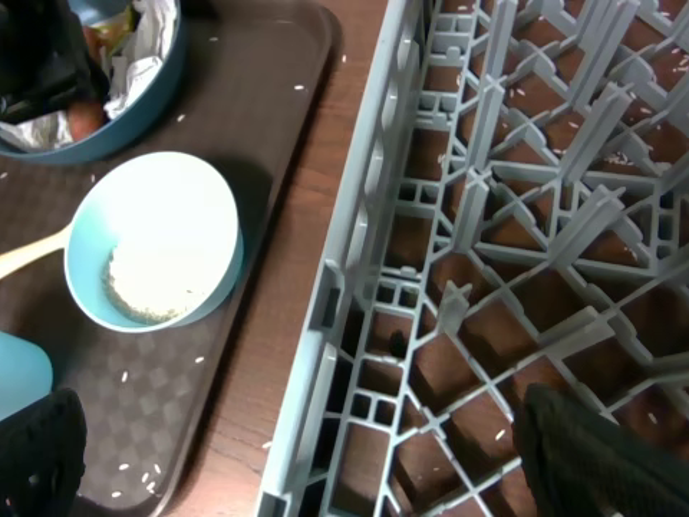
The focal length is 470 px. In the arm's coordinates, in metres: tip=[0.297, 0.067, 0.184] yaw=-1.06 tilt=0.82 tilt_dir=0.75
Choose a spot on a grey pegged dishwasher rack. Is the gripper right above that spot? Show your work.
Grey pegged dishwasher rack: pixel (577, 184)
Going straight down, the gripper lands at: (372, 433)
Offset right in the picture ≈ 0.127 m
Offset up in the picture ≈ 0.137 m
Picture right, in the arm's axes = (cos(yaw), sin(yaw)) = (cos(-1.06), sin(-1.06)) = (0.489, -0.872)
Picture up, in the arm's axes = (-sin(yaw), cos(yaw)) = (0.872, 0.489)
Move = offset right * picture right + offset up * picture up = 0.127 * (0.489, -0.872) + 0.137 * (0.872, 0.489) = (0.182, -0.044) m
New position = tip + move = (0.297, 0.067) + (0.182, -0.044) = (0.479, 0.023) m
Length of the move = sqrt(0.182^2 + (-0.044)^2) = 0.187 m
Lined up (within 0.02 m)? 0.187 >= 0.02, so no
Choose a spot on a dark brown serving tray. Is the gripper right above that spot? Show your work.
Dark brown serving tray: pixel (259, 50)
Going straight down, the gripper lands at: (372, 433)
Offset right in the picture ≈ -0.077 m
Offset up in the picture ≈ 0.292 m
Picture right, in the arm's axes = (cos(yaw), sin(yaw)) = (cos(-1.06), sin(-1.06)) = (0.489, -0.872)
Picture up, in the arm's axes = (-sin(yaw), cos(yaw)) = (0.872, 0.489)
Move = offset right * picture right + offset up * picture up = -0.077 * (0.489, -0.872) + 0.292 * (0.872, 0.489) = (0.217, 0.210) m
New position = tip + move = (0.297, 0.067) + (0.217, 0.210) = (0.514, 0.277) m
Length of the move = sqrt(0.217^2 + 0.210^2) = 0.302 m
Lined up (within 0.02 m)? 0.302 >= 0.02, so no
